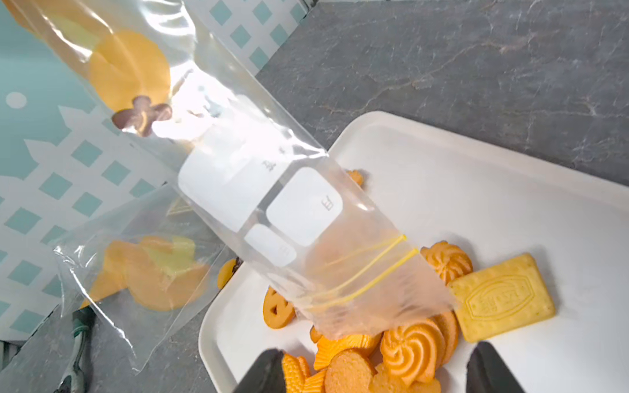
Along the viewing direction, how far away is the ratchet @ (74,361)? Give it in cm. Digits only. 49.4
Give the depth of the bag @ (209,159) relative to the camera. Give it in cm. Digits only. 14.7
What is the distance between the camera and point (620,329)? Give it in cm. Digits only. 19.8
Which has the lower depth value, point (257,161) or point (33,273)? point (257,161)
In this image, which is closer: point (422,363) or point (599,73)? point (422,363)
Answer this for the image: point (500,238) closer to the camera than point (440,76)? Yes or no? yes
